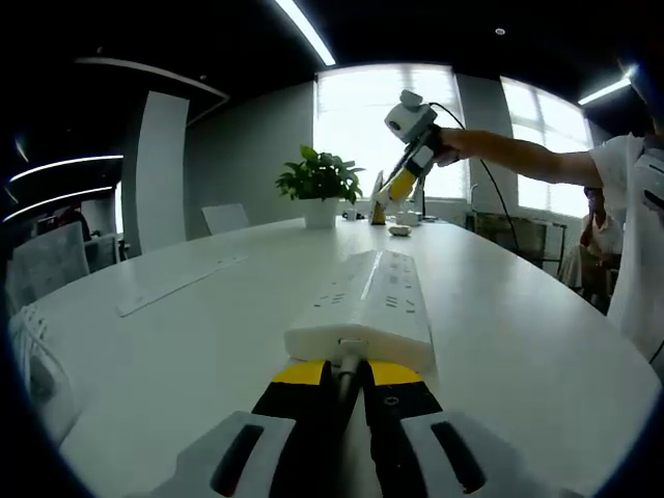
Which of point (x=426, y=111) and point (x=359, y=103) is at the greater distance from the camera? Point (x=359, y=103).
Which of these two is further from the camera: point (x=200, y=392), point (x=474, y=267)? Point (x=474, y=267).
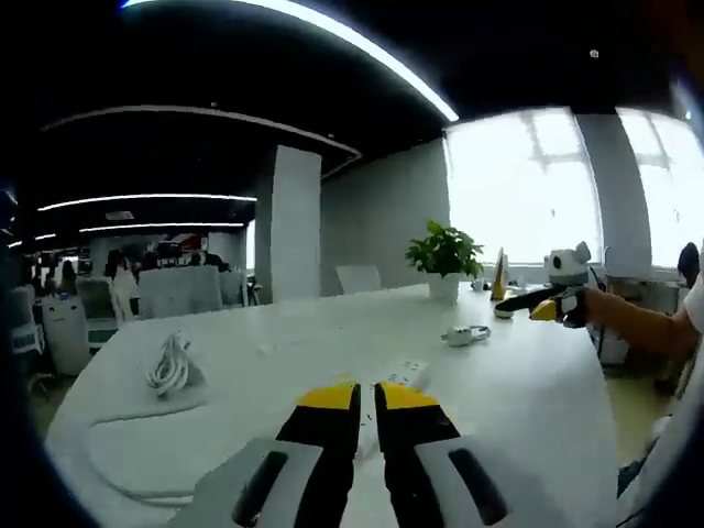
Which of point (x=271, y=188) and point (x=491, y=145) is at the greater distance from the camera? Point (x=271, y=188).
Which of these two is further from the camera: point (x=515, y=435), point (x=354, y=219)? Point (x=354, y=219).
